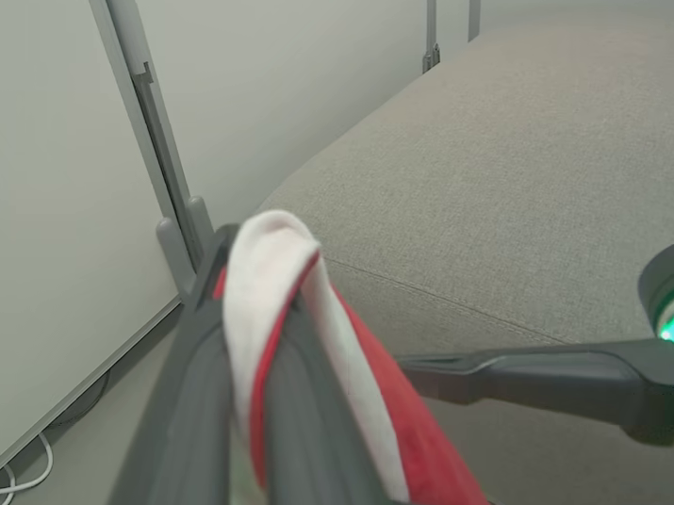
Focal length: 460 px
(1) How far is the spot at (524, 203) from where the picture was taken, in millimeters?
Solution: 492 millimeters
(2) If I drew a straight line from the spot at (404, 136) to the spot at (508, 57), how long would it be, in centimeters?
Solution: 33.3 centimeters
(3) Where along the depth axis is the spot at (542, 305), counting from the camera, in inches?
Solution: 16.3 inches
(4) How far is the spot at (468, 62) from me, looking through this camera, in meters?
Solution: 0.876 meters
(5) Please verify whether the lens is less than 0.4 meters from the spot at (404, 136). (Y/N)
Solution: N
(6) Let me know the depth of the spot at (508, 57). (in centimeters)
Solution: 83.3 centimeters
